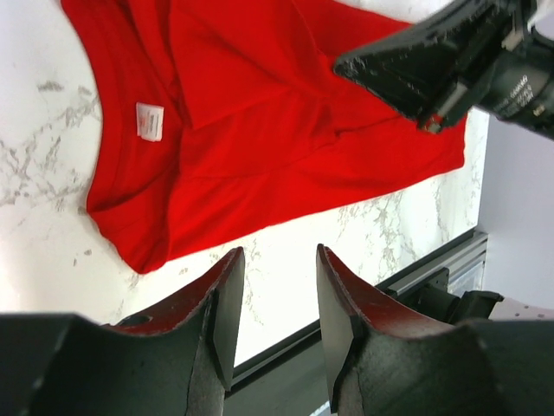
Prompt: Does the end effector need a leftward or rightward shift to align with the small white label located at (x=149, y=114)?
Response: Left

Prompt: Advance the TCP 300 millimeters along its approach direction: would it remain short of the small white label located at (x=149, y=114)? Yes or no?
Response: No

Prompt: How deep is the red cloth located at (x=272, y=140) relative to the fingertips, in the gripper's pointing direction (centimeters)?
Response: 19.8 centimeters

